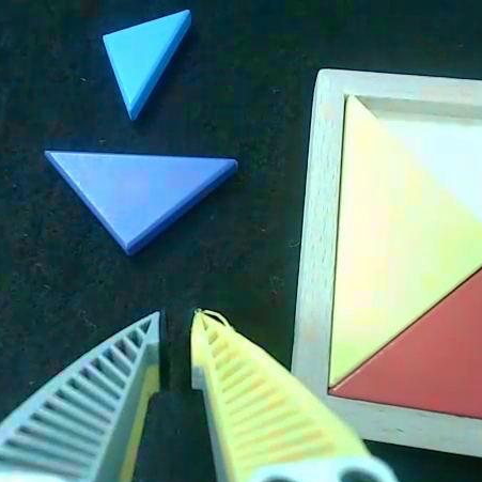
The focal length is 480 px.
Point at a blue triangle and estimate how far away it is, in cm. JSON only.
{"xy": [137, 195], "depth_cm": 15.7}
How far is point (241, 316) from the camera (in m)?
0.153
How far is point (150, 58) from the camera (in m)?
0.174
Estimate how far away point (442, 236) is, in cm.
15.1
